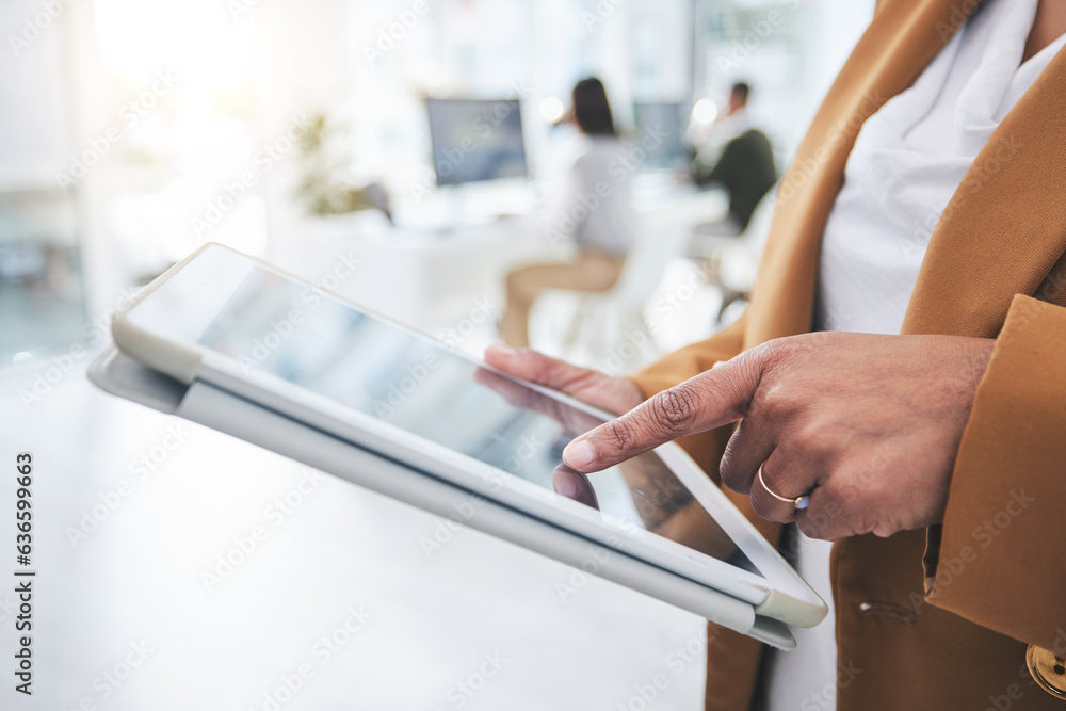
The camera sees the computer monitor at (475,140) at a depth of 456 cm.
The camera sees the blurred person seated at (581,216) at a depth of 431 cm.
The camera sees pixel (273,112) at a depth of 547 cm.
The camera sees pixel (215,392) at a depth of 60 cm.
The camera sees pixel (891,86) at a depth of 103 cm.
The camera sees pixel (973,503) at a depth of 65 cm.
